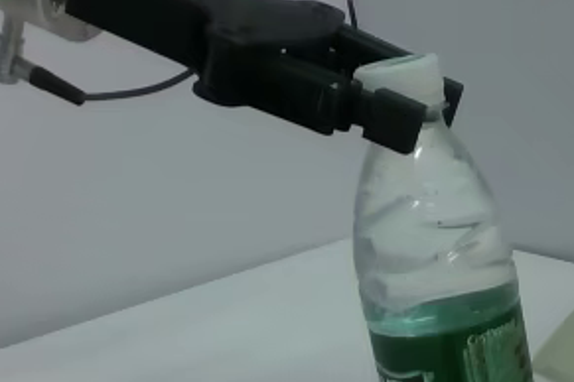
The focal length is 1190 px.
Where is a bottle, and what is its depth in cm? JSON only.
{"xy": [434, 262], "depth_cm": 42.7}
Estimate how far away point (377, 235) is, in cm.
43.2
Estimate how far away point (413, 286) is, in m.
0.428
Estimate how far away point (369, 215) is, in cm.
43.6
